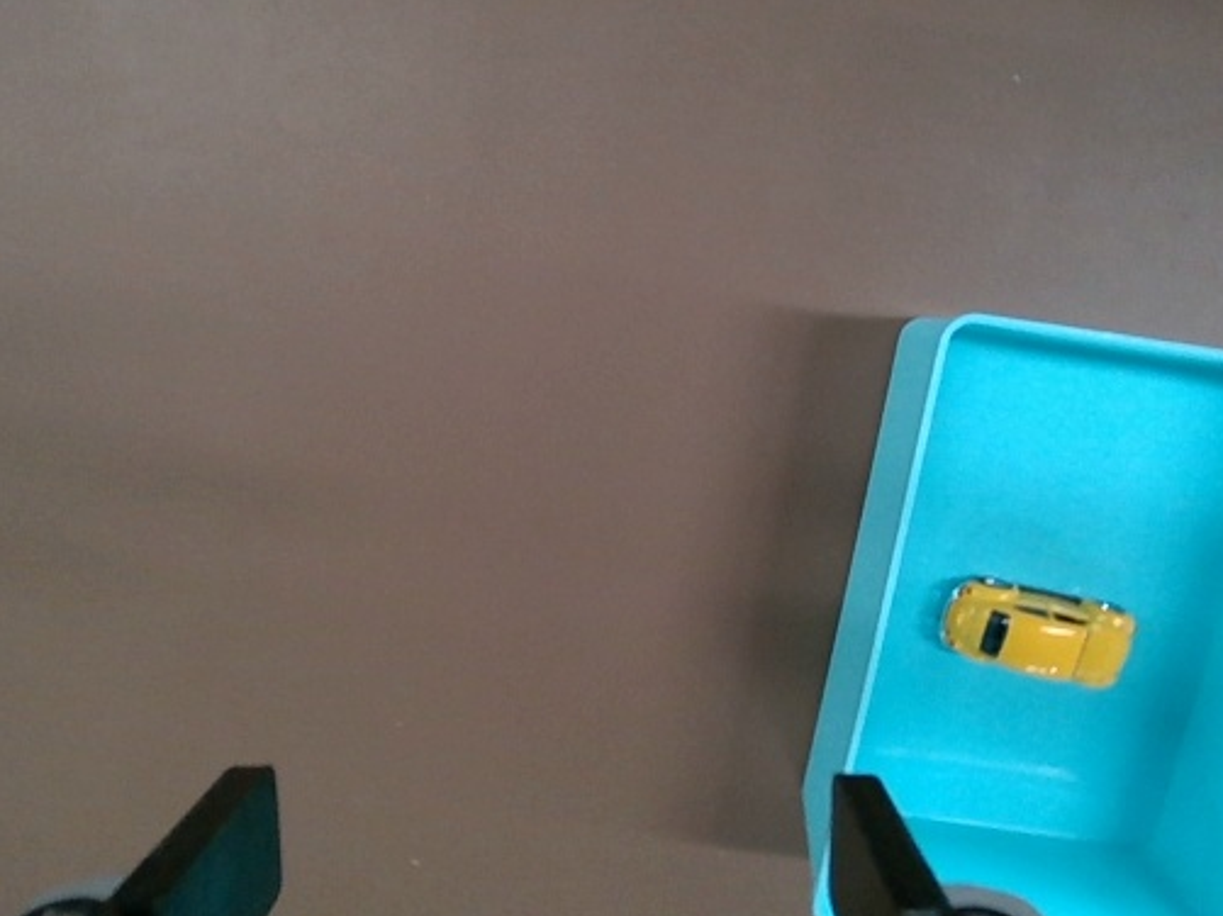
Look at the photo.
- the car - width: 1.8 inches.
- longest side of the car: 4.1 inches.
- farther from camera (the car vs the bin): The car.
